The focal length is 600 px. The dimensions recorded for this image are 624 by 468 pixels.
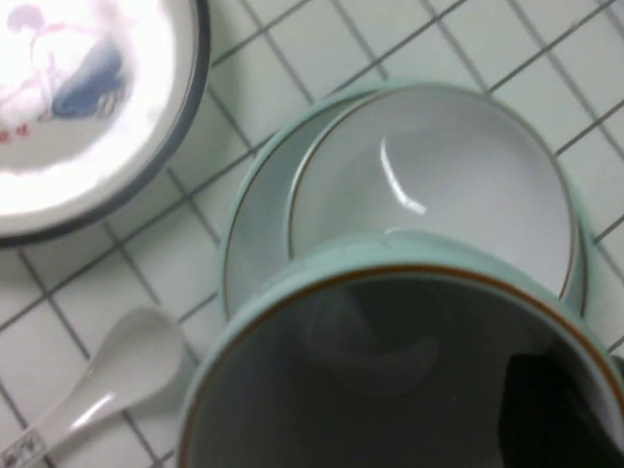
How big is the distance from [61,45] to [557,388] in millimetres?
294

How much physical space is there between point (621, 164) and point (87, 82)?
0.278 m

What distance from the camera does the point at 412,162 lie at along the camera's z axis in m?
0.291

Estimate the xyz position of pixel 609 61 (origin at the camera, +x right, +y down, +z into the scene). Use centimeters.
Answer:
(16.2, -9.4, 32.3)

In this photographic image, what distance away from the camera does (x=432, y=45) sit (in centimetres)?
32.1

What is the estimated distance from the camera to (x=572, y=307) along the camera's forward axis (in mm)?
285

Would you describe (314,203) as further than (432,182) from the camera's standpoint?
No

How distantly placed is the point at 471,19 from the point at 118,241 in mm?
217

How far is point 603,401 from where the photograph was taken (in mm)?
93

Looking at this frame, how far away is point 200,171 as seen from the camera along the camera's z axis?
30.9 cm

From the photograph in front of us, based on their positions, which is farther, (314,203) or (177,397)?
(177,397)

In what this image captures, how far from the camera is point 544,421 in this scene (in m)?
0.086

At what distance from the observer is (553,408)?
0.089 meters

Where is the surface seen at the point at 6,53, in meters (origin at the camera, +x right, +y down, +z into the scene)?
(-0.149, -0.088, 0.308)

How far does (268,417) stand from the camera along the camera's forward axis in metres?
0.136

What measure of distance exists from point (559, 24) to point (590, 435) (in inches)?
11.63

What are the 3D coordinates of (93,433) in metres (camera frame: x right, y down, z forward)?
(-0.102, 0.094, 0.289)

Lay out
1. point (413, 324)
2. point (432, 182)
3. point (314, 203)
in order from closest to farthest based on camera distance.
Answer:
1. point (413, 324)
2. point (314, 203)
3. point (432, 182)

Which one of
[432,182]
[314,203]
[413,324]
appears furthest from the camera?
[432,182]

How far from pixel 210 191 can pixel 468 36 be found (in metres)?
0.160

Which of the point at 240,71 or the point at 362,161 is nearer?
the point at 362,161

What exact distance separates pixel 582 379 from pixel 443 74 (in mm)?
247

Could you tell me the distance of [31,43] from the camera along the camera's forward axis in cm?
30.9
